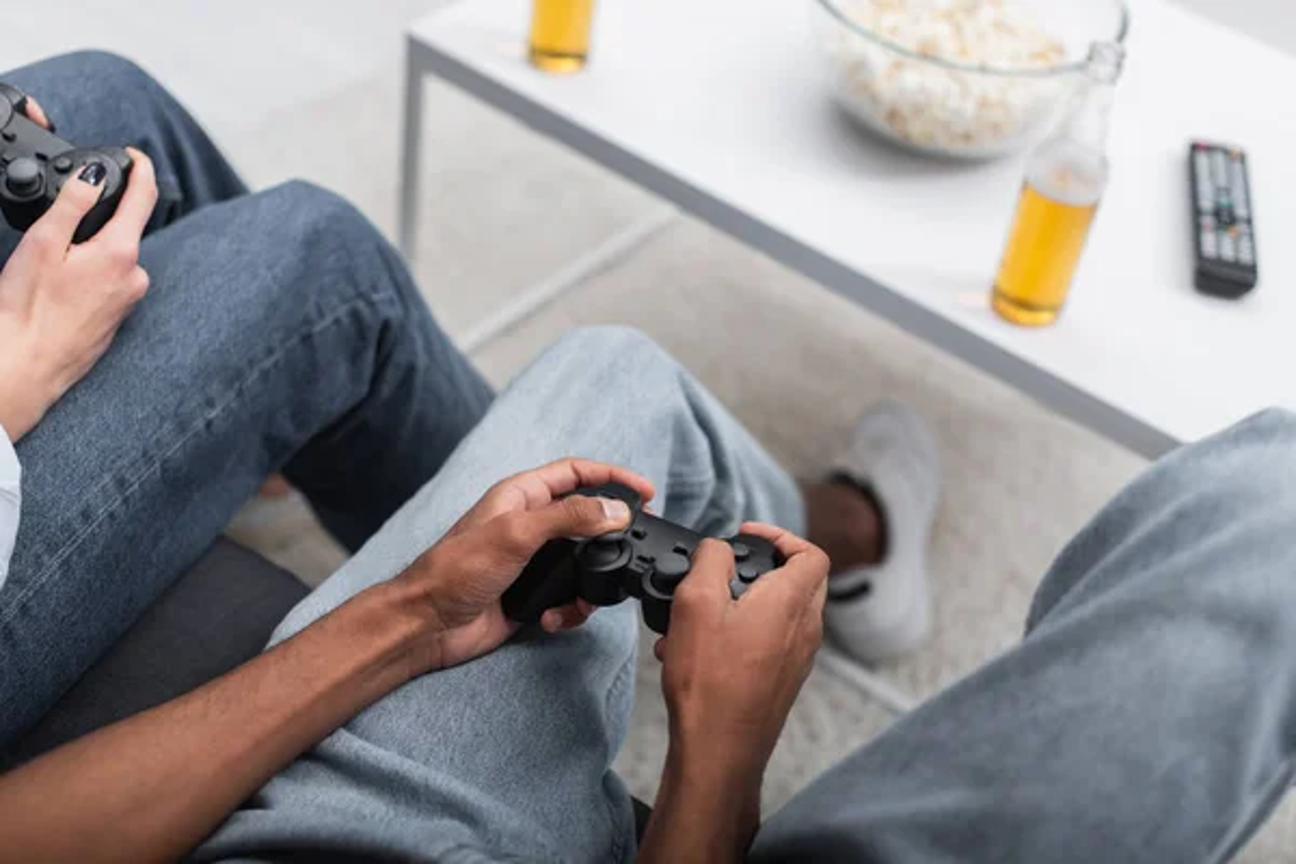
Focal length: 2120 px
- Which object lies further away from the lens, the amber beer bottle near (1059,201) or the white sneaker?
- The white sneaker.
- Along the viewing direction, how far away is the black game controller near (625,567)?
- 1.17 m.
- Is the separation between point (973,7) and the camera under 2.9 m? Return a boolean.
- True
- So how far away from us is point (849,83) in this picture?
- 1.56 m.
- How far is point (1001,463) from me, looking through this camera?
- 1.98 m.
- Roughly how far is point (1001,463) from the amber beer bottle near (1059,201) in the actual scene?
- 0.61 m.
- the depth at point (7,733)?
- 1.21 m.
